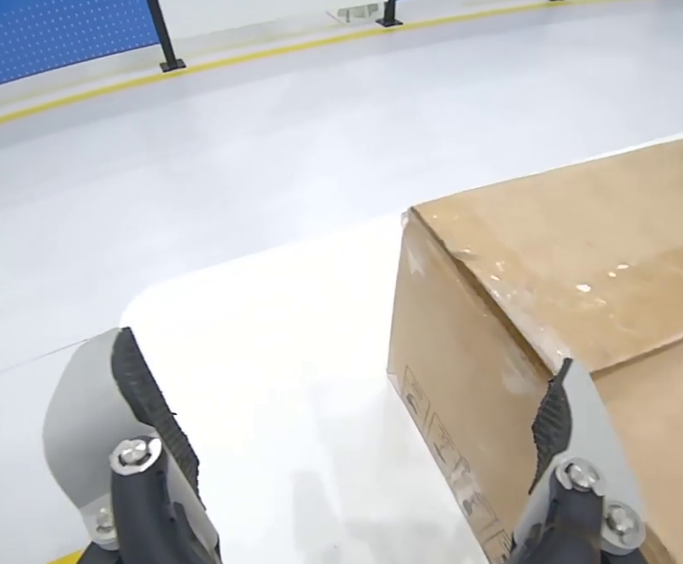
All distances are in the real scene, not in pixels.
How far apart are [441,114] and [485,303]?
212.6 cm

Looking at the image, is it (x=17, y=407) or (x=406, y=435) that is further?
(x=17, y=407)

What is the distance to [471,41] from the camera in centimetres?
272.7

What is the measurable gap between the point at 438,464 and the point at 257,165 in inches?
66.85

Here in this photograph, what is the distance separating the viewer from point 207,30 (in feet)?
8.346

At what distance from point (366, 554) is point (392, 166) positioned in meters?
1.692

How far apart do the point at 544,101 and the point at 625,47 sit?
1.082 metres

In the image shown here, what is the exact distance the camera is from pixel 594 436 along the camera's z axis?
0.283 ft

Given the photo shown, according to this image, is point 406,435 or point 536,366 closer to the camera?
point 536,366

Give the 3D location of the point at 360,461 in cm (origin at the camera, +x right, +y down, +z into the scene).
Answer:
(1.4, 12.7, 27.5)

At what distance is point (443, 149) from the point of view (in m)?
1.873

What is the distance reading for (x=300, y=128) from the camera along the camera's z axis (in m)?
2.009

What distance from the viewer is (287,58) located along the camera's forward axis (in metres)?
2.606

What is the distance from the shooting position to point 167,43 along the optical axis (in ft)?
8.144

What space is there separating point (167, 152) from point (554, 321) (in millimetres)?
2022

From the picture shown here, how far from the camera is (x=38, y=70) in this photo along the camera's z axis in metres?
2.290

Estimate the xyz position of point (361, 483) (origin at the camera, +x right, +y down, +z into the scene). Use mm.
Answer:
(14, 139, 264)

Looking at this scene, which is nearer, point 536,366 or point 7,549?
point 536,366

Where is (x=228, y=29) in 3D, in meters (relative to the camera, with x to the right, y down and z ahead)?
(-0.663, -1.483, 2.586)

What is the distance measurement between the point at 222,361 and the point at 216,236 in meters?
1.222

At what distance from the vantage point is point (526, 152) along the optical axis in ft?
6.077

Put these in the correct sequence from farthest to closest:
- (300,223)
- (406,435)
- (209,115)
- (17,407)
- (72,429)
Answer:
(209,115), (300,223), (17,407), (406,435), (72,429)

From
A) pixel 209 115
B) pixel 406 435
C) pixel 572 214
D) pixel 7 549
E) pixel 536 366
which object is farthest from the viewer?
pixel 209 115
